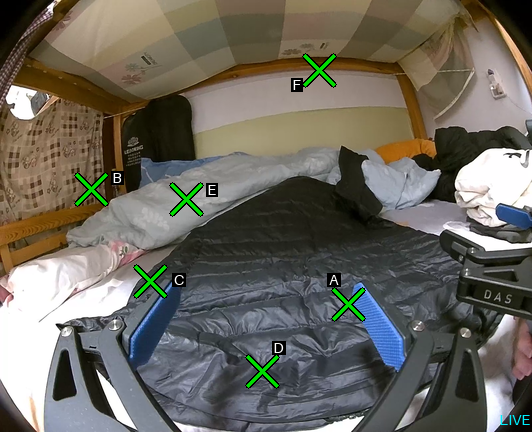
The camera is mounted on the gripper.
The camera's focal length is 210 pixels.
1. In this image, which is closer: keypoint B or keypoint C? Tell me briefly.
Keypoint C, it seems.
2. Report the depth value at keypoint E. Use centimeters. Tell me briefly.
Maybe 67.4 centimeters.
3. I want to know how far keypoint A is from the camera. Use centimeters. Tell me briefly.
Its depth is about 20.0 centimeters.
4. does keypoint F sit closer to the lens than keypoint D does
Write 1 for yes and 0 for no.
0
